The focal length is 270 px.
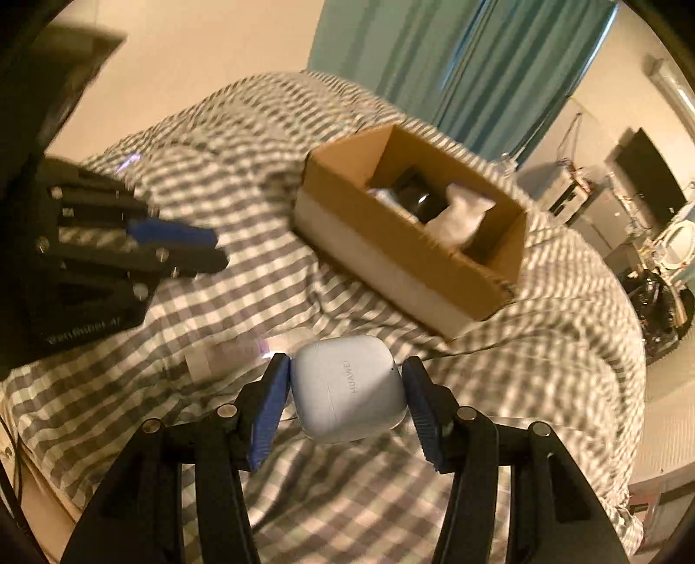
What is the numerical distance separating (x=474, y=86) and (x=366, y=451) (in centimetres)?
251.8

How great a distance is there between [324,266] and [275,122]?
24.2 cm

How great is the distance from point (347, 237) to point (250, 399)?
18.7 cm

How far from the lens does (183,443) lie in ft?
0.199

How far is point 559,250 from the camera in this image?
0.356 meters

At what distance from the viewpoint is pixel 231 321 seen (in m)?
0.205

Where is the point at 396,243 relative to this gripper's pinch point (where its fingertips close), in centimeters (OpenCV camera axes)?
(3.9, -7.6, 8.8)

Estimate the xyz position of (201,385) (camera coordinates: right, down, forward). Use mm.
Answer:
(-114, 73, 176)

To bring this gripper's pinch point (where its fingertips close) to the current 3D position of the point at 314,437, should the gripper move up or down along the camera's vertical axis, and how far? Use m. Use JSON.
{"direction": "down", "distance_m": 0.024}

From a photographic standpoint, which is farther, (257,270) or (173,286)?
(257,270)

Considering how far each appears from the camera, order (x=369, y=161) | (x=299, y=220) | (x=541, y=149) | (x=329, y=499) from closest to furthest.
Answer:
(x=329, y=499)
(x=299, y=220)
(x=369, y=161)
(x=541, y=149)

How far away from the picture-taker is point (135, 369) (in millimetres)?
145

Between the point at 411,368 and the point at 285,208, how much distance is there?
23.3 cm

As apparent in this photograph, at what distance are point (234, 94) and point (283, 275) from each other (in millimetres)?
396

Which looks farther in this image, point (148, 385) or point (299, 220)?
point (299, 220)

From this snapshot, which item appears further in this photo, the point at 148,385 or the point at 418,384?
the point at 148,385

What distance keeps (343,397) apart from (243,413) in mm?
41

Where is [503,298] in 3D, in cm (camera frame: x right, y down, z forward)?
(12.6, 0.6, 19.1)

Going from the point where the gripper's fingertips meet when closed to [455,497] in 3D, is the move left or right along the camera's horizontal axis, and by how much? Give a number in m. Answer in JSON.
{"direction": "right", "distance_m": 0.024}

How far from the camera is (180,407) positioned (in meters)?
0.154

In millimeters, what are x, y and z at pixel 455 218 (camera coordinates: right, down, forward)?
(132, -89, 303)

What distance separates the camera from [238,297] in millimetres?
214

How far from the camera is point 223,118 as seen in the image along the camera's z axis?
0.286 metres

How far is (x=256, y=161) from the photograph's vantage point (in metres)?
0.271

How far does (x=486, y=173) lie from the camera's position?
470 millimetres

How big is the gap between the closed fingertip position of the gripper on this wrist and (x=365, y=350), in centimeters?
1.8

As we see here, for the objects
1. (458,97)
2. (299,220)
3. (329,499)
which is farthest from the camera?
(458,97)
